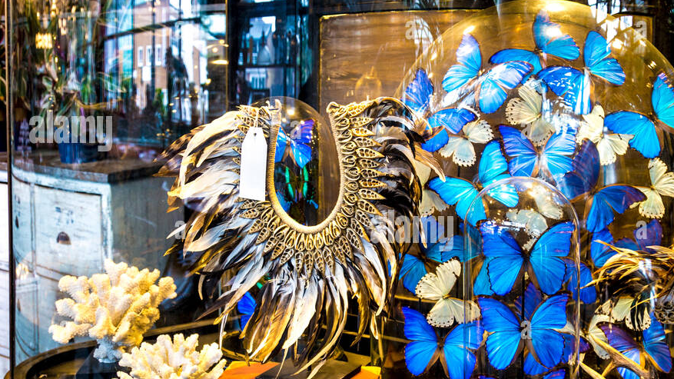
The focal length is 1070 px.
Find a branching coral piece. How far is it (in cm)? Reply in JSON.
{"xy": [111, 307], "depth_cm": 161.9}
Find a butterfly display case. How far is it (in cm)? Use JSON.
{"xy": [568, 144], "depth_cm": 138.4}
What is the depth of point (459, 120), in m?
1.411
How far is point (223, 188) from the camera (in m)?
1.414
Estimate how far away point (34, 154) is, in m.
1.714
